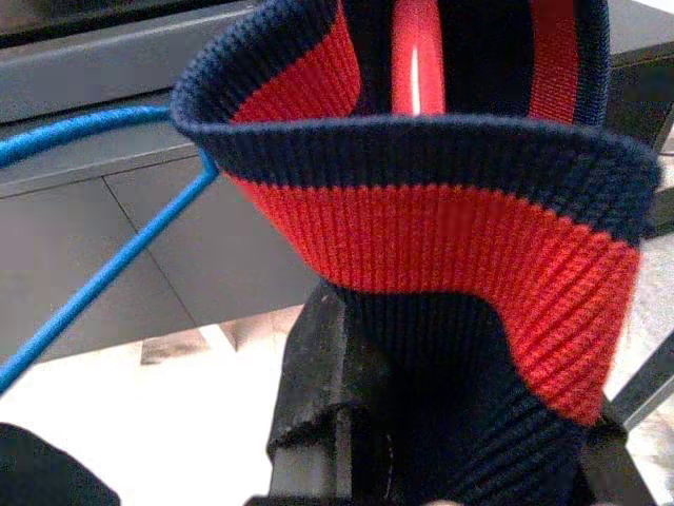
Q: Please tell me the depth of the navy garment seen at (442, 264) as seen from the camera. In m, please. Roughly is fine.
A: 0.06 m or so.
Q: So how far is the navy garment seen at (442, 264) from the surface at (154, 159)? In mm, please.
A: Straight line: 477 mm.
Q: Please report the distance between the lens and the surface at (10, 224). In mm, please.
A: Depth: 494 mm.
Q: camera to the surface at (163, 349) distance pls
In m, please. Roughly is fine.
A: About 0.92 m.
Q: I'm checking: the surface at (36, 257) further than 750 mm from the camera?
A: no
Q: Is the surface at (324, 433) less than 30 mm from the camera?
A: no
